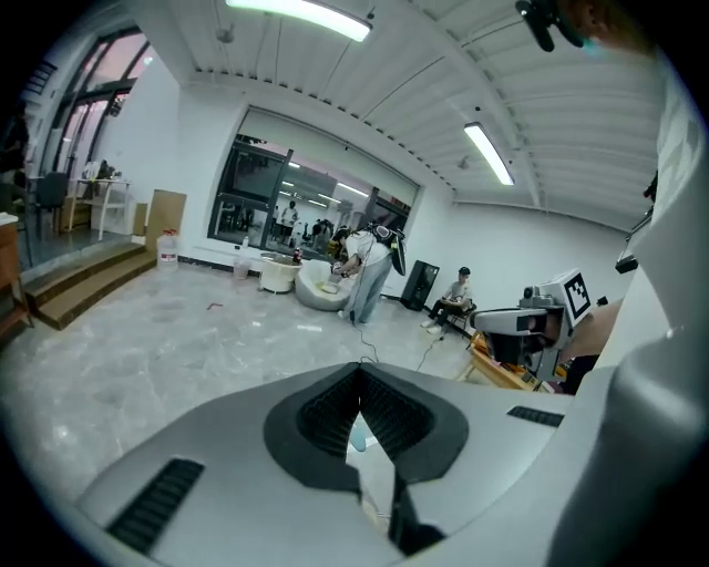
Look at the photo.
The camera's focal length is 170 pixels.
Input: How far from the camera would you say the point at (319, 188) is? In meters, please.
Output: Looks like 2.558 m.
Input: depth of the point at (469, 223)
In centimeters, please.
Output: 299.7 cm from the camera.
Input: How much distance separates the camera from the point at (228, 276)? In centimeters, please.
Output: 198.5 cm.
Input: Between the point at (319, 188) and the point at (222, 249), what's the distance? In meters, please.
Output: Around 1.795 m, point to point.
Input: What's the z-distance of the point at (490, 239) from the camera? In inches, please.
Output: Its depth is about 102.8 in.
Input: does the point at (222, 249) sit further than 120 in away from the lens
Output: no
